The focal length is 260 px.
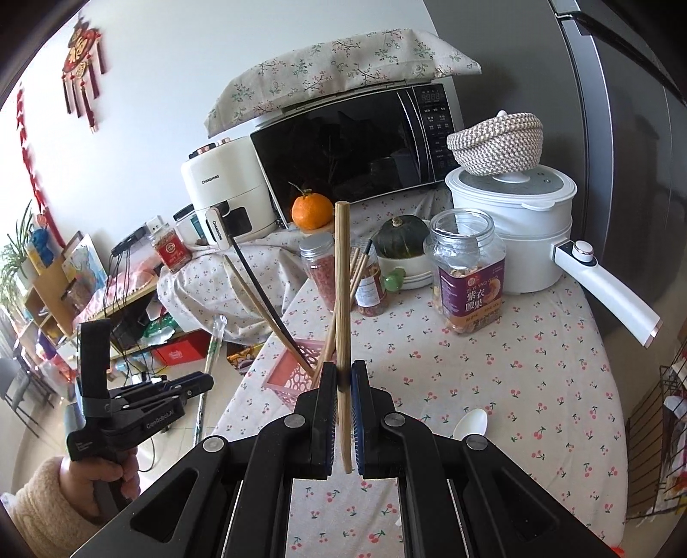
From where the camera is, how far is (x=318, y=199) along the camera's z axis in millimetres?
476

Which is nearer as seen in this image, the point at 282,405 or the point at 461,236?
the point at 461,236

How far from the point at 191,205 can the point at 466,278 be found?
2.632 ft

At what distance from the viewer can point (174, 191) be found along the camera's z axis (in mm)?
804

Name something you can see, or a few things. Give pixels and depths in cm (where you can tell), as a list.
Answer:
- basket (292,374): 32.5 cm
- single wooden chopstick (342,279)
- nut jar (468,275): 29.8 cm

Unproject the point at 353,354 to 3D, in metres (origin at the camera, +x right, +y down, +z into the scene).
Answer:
(0.013, 0.083, 0.408)

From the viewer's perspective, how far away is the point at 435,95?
16.54 inches

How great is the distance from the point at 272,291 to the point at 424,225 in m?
0.445

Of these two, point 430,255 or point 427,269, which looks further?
point 427,269

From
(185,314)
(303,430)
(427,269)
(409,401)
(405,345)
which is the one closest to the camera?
(303,430)

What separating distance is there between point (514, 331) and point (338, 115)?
20.59 inches

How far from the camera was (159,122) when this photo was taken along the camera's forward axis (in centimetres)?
62.9

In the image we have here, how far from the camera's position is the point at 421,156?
0.505m

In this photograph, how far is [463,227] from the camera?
306 millimetres

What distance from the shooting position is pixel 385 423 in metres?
0.073

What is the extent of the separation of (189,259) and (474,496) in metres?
0.872

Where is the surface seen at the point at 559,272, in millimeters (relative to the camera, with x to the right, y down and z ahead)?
(362, -49, 338)

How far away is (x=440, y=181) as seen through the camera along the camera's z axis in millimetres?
548
